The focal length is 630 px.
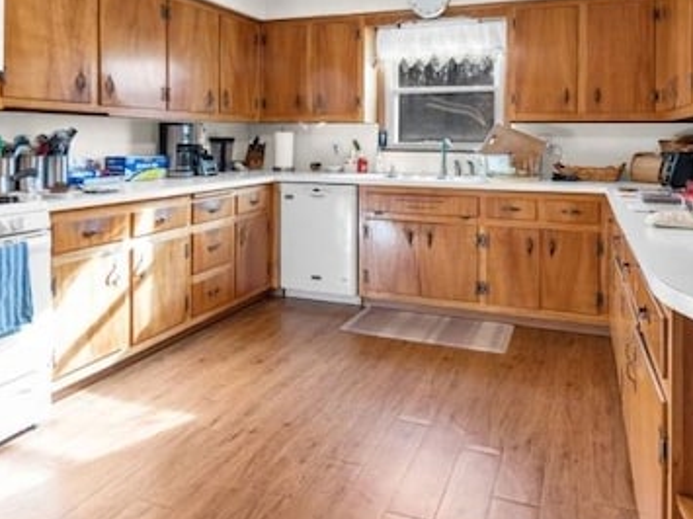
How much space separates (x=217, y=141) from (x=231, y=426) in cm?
267

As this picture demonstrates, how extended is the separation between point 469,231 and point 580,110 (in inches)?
43.2

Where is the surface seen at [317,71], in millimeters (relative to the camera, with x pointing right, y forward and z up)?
(-225, 4780, 1471)

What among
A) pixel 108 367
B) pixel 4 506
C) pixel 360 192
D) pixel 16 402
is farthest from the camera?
pixel 360 192

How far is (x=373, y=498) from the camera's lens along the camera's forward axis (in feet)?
7.06

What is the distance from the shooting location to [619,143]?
4.17m

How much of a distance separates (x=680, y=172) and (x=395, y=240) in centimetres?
177

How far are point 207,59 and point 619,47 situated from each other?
9.01 ft

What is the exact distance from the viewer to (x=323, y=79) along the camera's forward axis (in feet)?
15.6

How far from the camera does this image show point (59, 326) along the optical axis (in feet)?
9.28

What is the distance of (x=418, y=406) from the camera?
285 centimetres

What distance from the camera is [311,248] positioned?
450cm

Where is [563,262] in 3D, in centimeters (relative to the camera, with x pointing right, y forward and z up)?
(132, 380, -1)

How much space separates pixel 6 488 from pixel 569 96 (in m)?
3.71

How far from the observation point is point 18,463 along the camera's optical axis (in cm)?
238

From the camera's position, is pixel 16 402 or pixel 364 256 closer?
pixel 16 402

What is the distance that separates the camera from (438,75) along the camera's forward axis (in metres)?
4.74

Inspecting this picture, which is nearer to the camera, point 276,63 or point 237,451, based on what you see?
point 237,451

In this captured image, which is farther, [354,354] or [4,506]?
[354,354]

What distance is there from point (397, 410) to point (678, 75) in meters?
2.28

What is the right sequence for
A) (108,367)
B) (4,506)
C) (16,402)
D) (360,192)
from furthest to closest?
(360,192) → (108,367) → (16,402) → (4,506)

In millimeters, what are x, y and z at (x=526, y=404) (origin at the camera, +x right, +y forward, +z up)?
(811, 2876, -647)

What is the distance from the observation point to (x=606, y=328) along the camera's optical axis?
3.86 m
